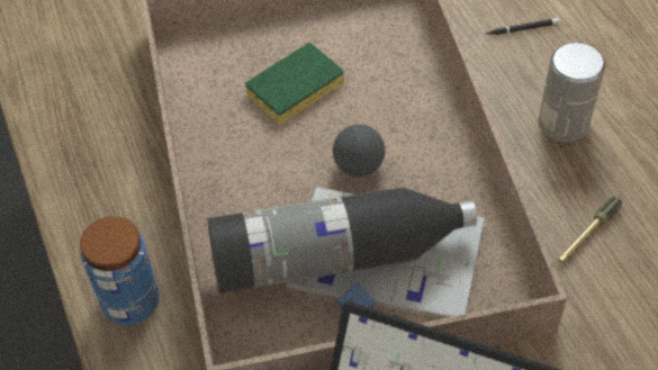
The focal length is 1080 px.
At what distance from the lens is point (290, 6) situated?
5.159ft

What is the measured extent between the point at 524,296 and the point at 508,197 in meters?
0.124

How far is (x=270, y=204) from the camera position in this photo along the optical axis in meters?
1.365

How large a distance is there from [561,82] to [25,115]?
2.346 ft

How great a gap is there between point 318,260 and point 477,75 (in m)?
0.417

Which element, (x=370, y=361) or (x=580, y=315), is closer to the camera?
(x=370, y=361)

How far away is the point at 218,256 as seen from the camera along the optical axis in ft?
3.921

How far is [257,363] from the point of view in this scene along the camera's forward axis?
3.783 feet

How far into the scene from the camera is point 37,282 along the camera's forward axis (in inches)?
81.64

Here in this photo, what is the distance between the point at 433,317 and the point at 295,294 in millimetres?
166

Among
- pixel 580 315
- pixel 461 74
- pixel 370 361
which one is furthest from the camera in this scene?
pixel 461 74

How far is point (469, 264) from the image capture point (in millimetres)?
1290

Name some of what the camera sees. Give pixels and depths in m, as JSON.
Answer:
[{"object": "bottle", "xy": [330, 236], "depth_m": 1.215}, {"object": "pen", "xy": [524, 26], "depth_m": 1.531}, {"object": "can", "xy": [570, 92], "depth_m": 1.335}]

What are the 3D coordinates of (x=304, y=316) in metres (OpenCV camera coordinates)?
(-0.029, 0.155, 1.266)

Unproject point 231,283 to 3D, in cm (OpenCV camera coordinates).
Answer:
(-11.0, 11.2, 121.2)

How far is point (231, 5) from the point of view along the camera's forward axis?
1.544m

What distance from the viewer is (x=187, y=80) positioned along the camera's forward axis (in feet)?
4.908
